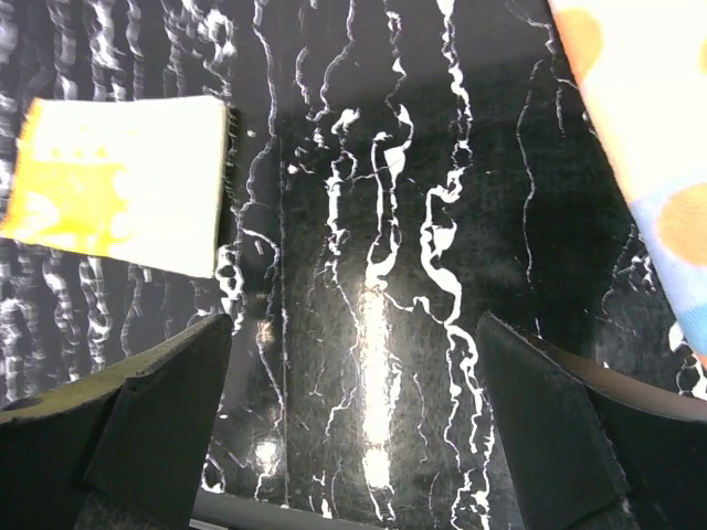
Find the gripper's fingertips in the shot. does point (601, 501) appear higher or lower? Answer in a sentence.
In the shot, point (601, 501) appears lower than the gripper's fingertips.

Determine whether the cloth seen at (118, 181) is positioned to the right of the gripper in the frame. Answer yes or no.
no

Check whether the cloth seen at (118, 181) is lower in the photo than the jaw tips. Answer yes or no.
No.

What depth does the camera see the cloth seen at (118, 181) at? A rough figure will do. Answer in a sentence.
I'd estimate 374 mm.

